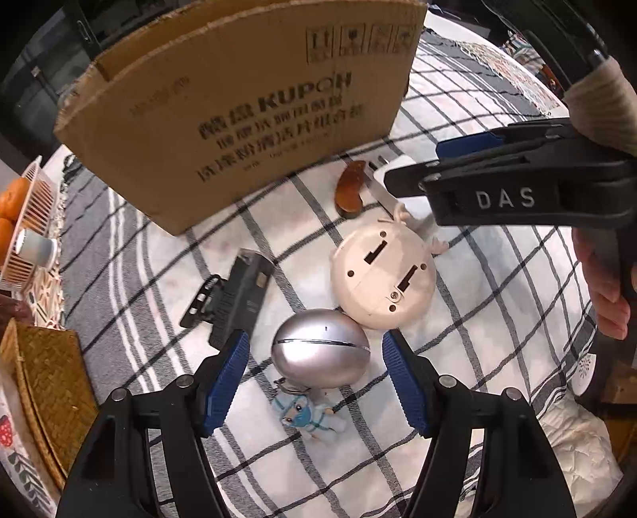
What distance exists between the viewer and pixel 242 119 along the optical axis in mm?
122

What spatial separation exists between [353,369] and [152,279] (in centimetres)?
18.3

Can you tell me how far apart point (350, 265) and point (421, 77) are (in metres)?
0.333

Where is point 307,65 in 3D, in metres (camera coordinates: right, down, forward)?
(-0.005, -0.117, 0.102)

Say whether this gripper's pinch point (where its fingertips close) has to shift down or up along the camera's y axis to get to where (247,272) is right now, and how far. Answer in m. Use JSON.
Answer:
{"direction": "up", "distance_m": 0.034}

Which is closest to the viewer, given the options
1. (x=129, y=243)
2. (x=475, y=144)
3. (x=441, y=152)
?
(x=475, y=144)

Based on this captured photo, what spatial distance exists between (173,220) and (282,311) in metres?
0.114

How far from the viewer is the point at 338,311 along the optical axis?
0.158m

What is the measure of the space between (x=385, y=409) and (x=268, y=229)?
0.167 m

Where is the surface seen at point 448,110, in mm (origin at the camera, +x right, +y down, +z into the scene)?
(173, -209, 232)

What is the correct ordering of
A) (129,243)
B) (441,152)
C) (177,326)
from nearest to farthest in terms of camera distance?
(441,152), (177,326), (129,243)

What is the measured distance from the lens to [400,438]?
0.146m

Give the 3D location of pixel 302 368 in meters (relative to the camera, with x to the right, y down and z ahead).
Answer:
(-0.008, 0.057, 0.135)

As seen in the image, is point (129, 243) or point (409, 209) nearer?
point (409, 209)

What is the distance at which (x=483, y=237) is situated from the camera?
186 millimetres

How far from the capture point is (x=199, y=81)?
8.2cm

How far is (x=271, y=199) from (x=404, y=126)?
0.168 meters

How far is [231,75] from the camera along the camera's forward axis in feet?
0.293

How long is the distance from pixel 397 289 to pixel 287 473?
0.534ft

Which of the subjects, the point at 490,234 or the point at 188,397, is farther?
the point at 490,234

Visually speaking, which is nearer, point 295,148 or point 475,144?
point 475,144

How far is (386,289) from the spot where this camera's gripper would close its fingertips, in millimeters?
51

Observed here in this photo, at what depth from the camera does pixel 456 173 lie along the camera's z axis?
0.068m

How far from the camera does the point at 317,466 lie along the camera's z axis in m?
0.143

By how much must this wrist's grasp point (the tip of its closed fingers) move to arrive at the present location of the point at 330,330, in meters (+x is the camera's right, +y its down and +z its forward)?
(0.009, 0.001, 0.014)

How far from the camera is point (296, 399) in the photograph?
140 millimetres

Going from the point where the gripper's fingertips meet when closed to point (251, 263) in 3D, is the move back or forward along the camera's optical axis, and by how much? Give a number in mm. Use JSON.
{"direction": "forward", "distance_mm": 26}
